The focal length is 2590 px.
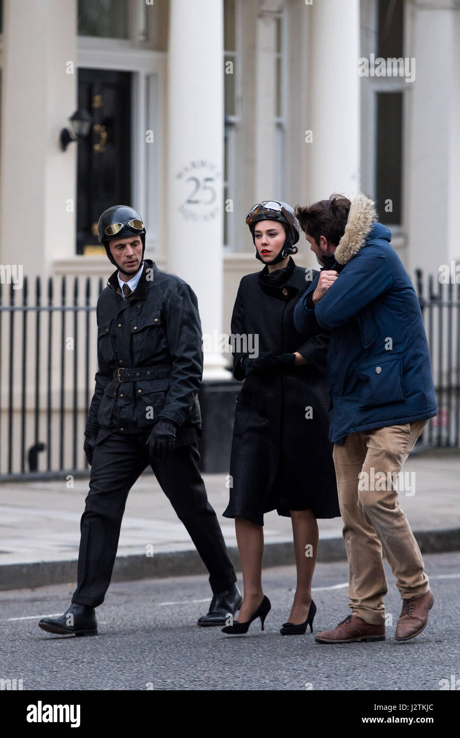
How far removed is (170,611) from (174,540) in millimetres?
3589

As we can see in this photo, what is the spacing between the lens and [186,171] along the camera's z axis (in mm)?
23609

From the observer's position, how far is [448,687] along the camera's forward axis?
9508 millimetres

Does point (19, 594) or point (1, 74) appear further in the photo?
point (1, 74)

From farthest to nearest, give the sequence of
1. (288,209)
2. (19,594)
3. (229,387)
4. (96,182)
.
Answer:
(96,182) → (229,387) → (19,594) → (288,209)

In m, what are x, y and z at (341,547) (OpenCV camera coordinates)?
(0.77, 1.24, 17.89)

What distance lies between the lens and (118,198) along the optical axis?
95.6 feet

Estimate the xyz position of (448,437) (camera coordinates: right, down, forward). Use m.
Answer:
(2.41, 0.76, 28.62)

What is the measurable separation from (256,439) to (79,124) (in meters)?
14.9

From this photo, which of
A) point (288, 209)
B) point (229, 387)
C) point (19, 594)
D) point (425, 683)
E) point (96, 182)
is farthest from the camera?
point (96, 182)

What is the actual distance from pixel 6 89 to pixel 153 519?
27.7ft

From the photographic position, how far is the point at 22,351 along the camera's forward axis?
24937 millimetres

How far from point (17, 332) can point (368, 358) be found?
15.7 meters

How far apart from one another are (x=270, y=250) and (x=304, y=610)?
1.65m

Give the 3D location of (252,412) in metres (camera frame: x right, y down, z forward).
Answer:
(0.10, 0.20, 11.77)

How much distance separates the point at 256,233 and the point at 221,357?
12871 millimetres

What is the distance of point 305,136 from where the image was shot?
3062 cm

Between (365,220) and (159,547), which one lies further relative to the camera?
(159,547)

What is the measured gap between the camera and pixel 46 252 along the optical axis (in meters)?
26.4

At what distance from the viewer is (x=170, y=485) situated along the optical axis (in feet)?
39.5

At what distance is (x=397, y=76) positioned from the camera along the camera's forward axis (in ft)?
111

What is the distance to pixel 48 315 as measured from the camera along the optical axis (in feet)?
77.2

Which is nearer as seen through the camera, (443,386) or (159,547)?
(159,547)
